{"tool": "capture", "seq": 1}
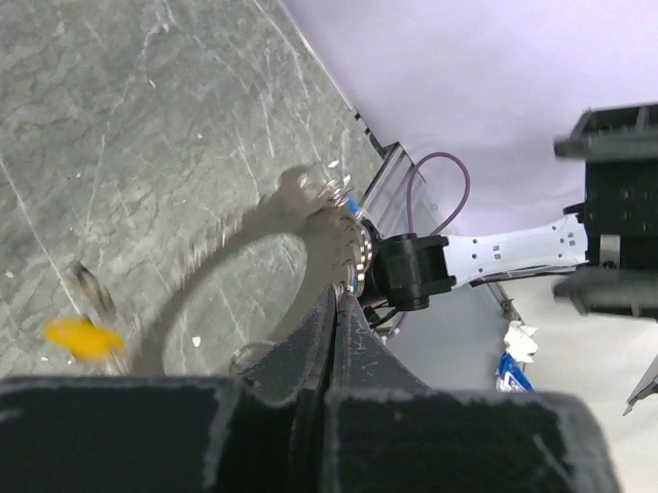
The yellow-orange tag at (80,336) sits 0.37 meters from the camera.
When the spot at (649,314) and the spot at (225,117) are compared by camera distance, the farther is the spot at (225,117).
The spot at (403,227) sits 0.73 meters from the camera.
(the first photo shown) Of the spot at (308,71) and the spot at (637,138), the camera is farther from the spot at (308,71).
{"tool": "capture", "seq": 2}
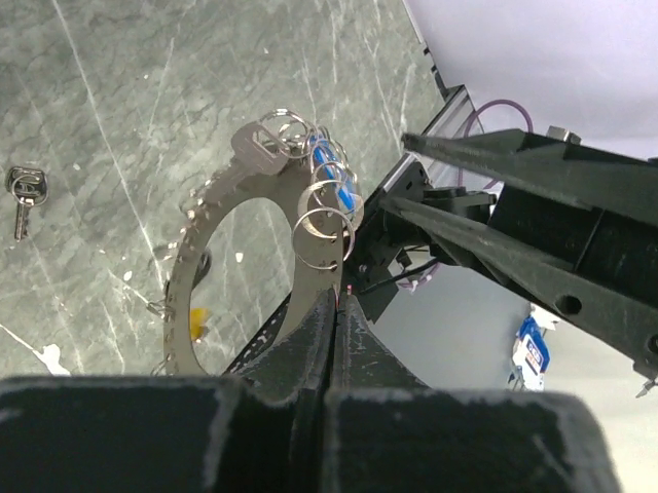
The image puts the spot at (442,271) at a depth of 0.69 meters.
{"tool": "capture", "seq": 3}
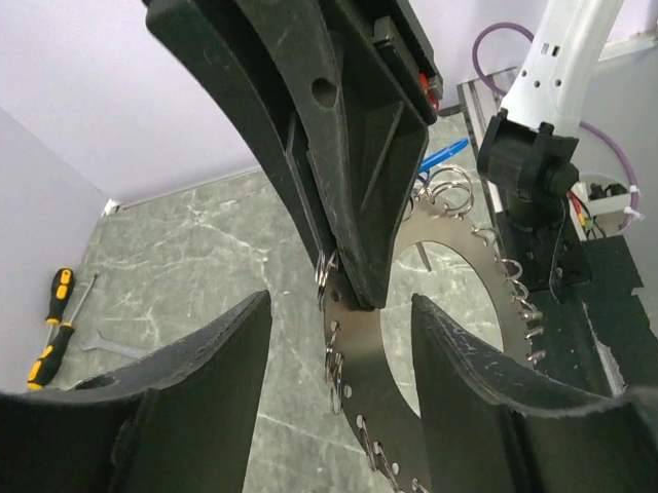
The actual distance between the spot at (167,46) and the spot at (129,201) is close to 0.85 meters.
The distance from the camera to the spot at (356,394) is 0.16 meters.
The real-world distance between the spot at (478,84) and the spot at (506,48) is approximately 0.06 meters.
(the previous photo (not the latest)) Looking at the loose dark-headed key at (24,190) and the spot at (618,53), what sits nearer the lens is the loose dark-headed key at (24,190).
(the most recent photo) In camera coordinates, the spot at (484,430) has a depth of 0.06 meters.
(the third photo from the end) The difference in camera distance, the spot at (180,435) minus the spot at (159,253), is -0.40 meters.
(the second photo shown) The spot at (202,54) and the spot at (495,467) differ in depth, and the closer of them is the spot at (495,467).
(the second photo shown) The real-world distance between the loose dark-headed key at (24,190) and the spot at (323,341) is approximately 0.33 meters.
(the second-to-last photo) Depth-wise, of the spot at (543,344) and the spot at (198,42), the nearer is the spot at (198,42).
